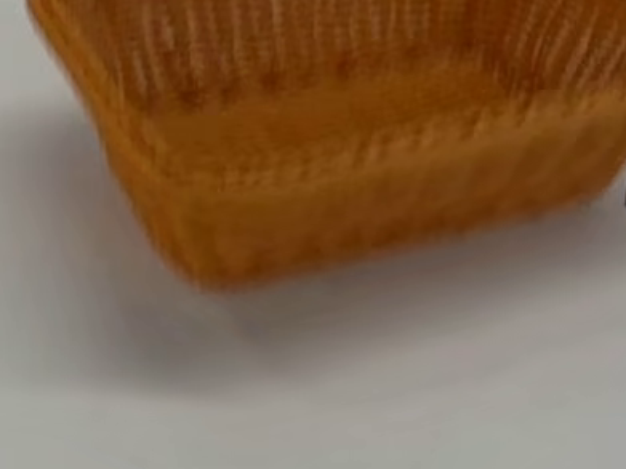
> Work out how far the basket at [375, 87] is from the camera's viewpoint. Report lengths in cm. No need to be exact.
58 cm
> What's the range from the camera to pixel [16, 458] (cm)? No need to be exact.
37 cm
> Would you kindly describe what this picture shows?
The picture shows a blurry close-up of an orange-brown basket-like container with ridged sides, resting on a pale surface and casting a soft shadow.
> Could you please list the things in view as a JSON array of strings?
["orange-brown basket-like container", "pale surface"]
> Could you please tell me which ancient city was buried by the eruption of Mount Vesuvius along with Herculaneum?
That city was Pompeii, which was buried in AD 79.
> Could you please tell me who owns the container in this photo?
I'm sorry, but I can't tell who owns it from the photo.
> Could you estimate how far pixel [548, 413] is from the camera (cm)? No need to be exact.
42 cm
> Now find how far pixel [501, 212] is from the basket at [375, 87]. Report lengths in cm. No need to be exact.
13 cm
